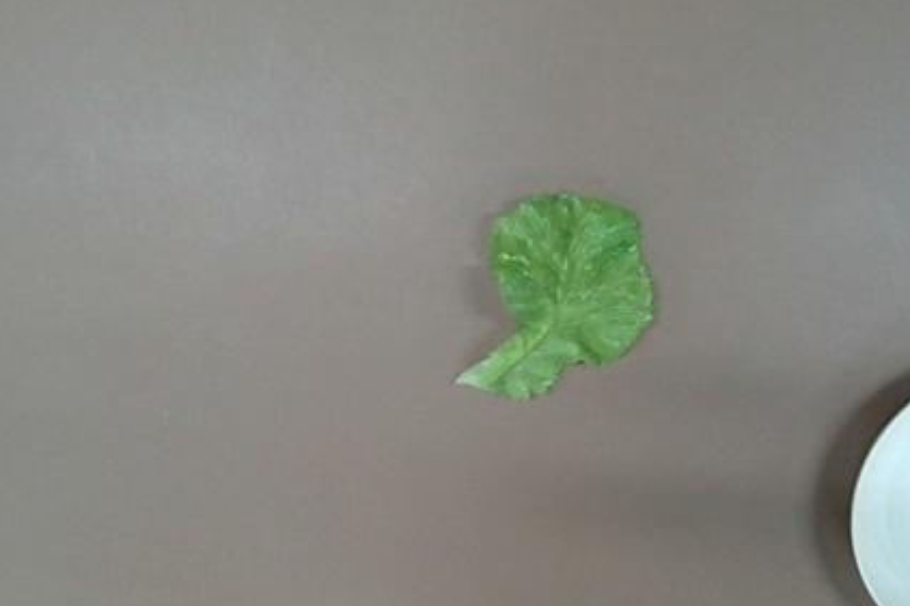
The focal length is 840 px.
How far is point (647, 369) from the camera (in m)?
0.61
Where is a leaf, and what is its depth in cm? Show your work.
Pixel: (568, 266)
Endpoints: (545, 391), (589, 198)
Size in pixels = √((589 − 545)² + (391 − 198)²) = 198 px
Physical size ≈ 14.2 cm
Depth = focal length × physical size ÷ size in pixels = 840 × 14.2 ÷ 198 = 60.2 cm
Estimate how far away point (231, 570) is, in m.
0.65
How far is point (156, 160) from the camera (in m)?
0.61
